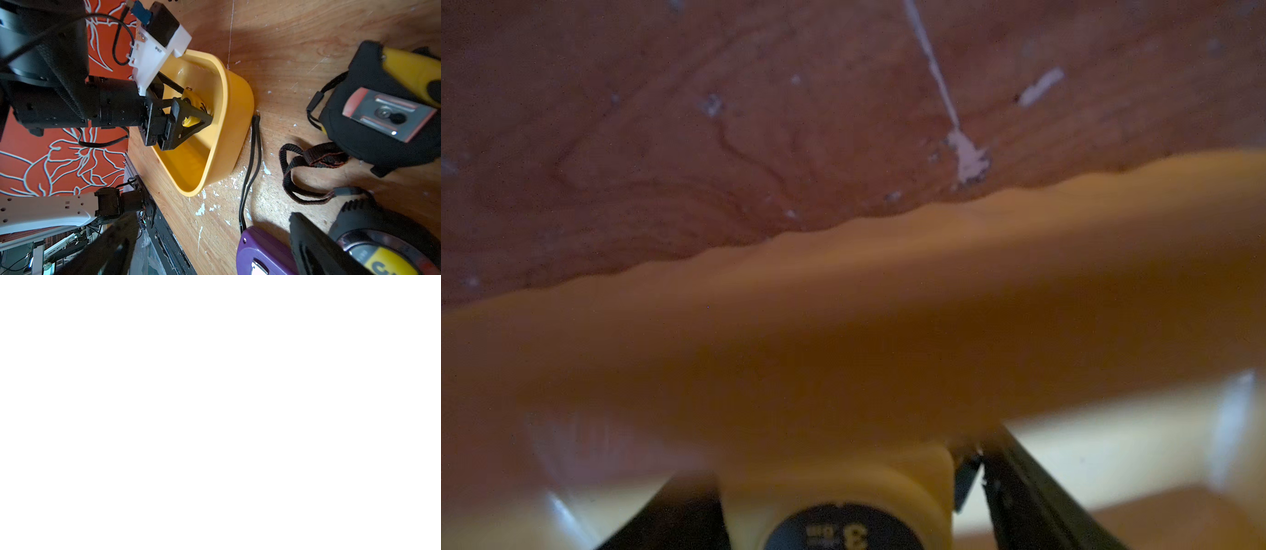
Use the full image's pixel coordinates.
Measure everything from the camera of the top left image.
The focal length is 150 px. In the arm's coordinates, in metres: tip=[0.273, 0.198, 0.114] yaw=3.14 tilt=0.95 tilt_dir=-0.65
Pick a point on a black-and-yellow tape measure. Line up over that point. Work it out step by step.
Black-and-yellow tape measure: pixel (382, 114)
Going straight down, the gripper lands at: (289, 188)
Offset right in the picture: about 0.070 m
Offset up in the picture: about 0.061 m
Picture right, in the arm's axes = (cos(yaw), sin(yaw)) = (cos(3.14), sin(3.14)) = (-1.000, 0.002)
Picture up, in the arm's axes = (-sin(yaw), cos(yaw)) = (-0.002, -1.000)
Move = offset right * picture right + offset up * picture up = 0.070 * (-1.000, 0.002) + 0.061 * (-0.002, -1.000) = (-0.070, -0.061) m
New position = tip + move = (0.273, 0.198) + (-0.070, -0.061) = (0.203, 0.137) m
Length of the move = sqrt((-0.070)^2 + (-0.061)^2) = 0.093 m
Lined up to begin with (within 0.02 m)? 0.093 >= 0.02, so no
